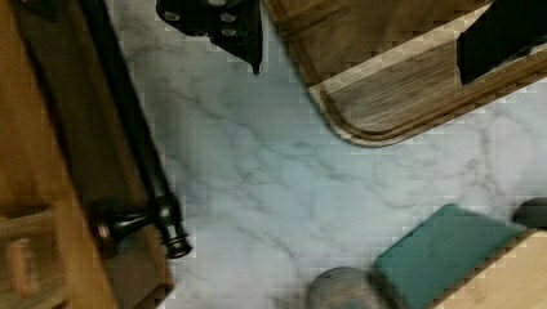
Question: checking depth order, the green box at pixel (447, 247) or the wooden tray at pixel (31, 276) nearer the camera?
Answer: the wooden tray

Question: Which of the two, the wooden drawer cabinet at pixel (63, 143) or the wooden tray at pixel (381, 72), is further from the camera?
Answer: the wooden tray

